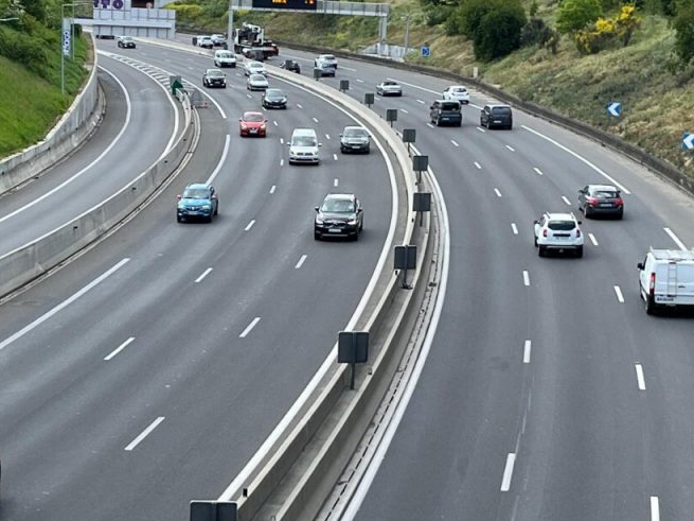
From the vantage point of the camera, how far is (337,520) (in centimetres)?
2380

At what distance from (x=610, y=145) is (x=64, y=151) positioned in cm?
3057

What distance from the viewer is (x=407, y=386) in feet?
108

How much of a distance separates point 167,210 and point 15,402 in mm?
27915

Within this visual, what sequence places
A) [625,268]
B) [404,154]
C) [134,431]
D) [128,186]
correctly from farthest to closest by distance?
[404,154], [128,186], [625,268], [134,431]

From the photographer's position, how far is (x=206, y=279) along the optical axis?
45.1 metres

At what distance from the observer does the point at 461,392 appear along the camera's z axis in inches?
1274

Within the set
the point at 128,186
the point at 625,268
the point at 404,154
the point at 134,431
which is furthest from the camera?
the point at 404,154

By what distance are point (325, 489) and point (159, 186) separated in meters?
40.2

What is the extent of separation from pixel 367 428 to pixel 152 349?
8.84 m

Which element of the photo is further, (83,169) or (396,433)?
(83,169)

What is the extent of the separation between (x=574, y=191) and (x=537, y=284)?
19777 mm

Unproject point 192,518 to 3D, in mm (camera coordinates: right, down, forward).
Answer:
(-2137, 3557, 18702)

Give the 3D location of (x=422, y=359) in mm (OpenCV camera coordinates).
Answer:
(1949, 2558, 35365)

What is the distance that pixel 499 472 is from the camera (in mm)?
26747

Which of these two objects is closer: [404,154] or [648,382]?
[648,382]

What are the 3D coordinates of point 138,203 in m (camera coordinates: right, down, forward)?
(-9.06, -2.48, 58.58)

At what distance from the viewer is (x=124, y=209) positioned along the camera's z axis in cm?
5620

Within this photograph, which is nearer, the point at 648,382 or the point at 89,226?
the point at 648,382

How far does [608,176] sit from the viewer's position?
221 ft

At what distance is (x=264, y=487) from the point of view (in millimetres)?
22819

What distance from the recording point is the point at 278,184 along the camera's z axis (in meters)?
65.5

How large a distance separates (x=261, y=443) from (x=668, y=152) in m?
48.7
